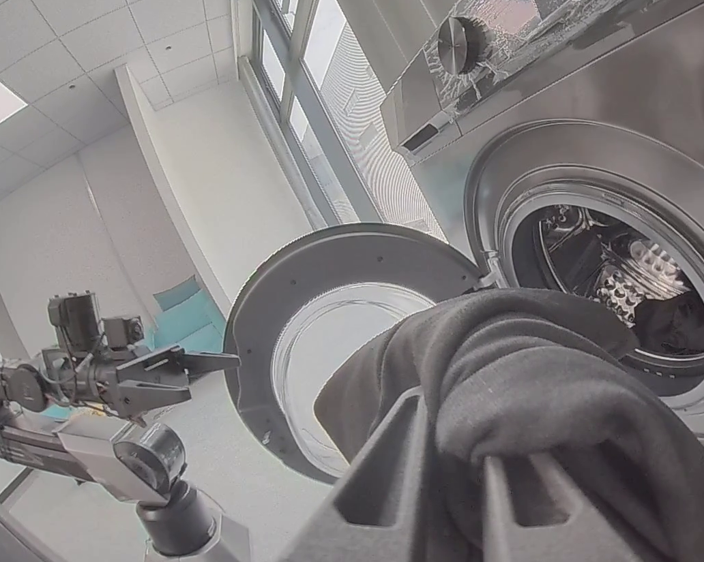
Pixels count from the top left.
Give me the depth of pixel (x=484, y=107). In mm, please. approx. 314 millimeters
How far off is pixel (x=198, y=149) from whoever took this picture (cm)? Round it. approx. 374 centimeters
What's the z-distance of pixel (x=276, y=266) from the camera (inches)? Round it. approx. 20 inches
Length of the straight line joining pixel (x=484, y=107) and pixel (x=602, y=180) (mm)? approx. 143 millimeters
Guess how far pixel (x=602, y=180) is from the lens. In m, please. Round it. approx. 0.25 meters
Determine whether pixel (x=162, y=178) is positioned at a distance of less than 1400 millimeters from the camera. no
